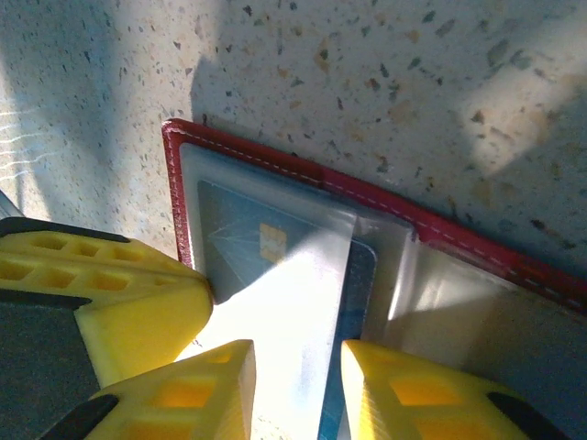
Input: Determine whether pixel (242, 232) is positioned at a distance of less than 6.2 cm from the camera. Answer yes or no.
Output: no
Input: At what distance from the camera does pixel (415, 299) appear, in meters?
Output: about 0.074 m
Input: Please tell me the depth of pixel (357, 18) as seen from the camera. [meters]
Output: about 0.066 m
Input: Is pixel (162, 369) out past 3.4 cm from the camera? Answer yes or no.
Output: yes
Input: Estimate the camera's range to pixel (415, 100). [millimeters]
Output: about 65 mm
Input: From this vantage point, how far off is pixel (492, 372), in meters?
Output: about 0.070 m
